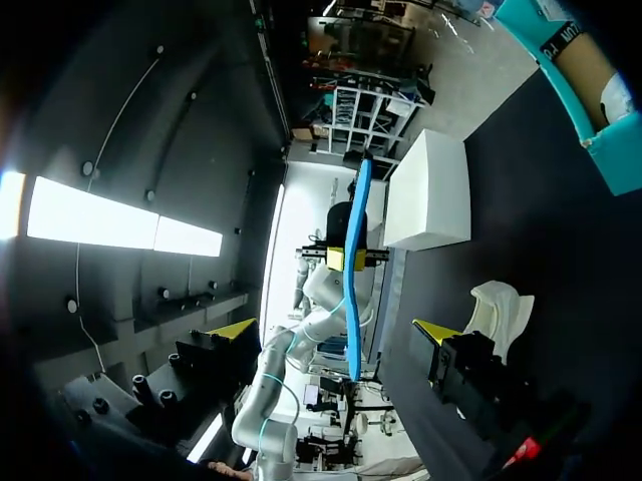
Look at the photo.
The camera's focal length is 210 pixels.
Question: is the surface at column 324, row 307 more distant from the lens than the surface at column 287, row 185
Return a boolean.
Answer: False

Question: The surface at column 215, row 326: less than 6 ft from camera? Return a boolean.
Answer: False

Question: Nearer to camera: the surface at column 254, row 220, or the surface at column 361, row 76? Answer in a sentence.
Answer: That's the surface at column 361, row 76.

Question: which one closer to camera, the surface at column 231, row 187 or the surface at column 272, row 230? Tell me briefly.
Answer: The surface at column 231, row 187, it seems.

